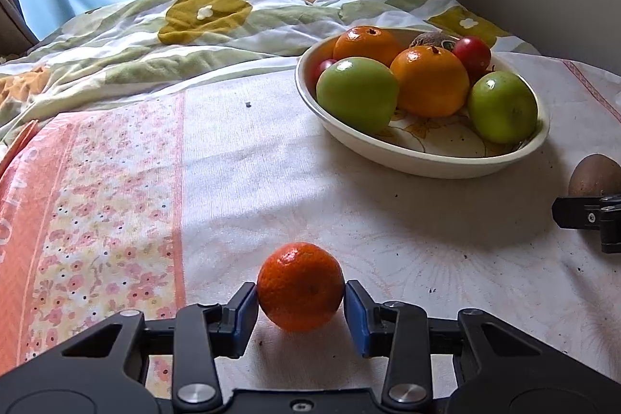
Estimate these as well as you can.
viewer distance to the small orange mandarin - 0.135 m
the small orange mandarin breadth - 0.036 m
